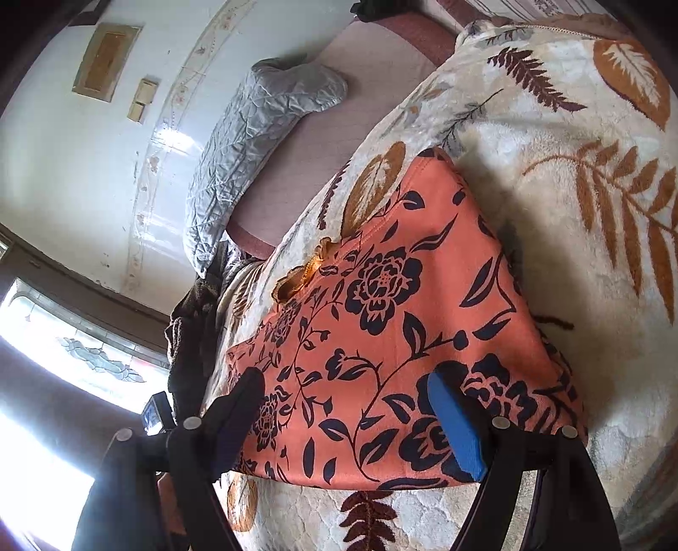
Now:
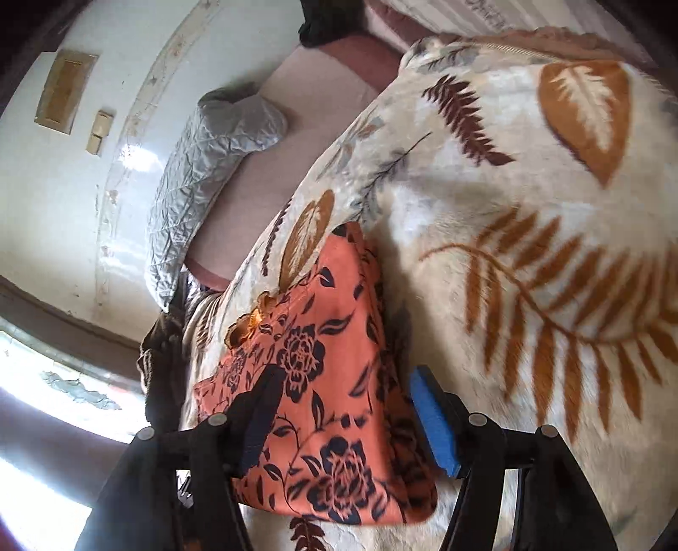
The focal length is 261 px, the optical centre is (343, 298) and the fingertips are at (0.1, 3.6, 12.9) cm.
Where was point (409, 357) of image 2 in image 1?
[522, 269]
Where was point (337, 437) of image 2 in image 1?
[447, 362]
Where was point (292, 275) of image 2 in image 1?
[358, 222]
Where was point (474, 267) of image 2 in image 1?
[581, 174]
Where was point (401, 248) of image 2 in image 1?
[497, 170]
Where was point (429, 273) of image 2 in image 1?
[536, 183]
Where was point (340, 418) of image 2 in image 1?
[449, 337]
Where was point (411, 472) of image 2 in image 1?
[568, 384]
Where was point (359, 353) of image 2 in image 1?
[472, 256]
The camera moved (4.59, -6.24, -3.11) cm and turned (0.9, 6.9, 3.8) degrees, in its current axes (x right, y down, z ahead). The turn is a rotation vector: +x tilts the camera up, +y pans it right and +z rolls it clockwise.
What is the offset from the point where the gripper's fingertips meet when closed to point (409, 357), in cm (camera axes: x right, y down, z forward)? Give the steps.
Same point in image 1: (522, 269)
Lens distortion: too large to triangulate
Estimated depth ≈ 17.3 cm
Right of the camera ≈ 4.5 cm
Down from the camera ≈ 4.1 cm
From the fingertips = (right, down, depth) - fingertips = (4.5, 4.1, 17.3) - (0.1, 3.6, 12.9) = (4.4, 0.5, 4.4) cm
If I closed now, would that point be between the fingertips? no
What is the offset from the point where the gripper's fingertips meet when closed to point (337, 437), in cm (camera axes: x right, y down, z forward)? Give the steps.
Same point in image 1: (447, 362)
Lens distortion: too large to triangulate
Estimated depth ≈ 16.4 cm
Right of the camera ≈ -0.4 cm
Down from the camera ≈ 9.7 cm
From the fingertips = (right, down, depth) - fingertips = (-0.4, 9.7, 16.4) - (0.1, 3.6, 12.9) = (-0.5, 6.1, 3.5) cm
If I closed now, would that point be between the fingertips? no
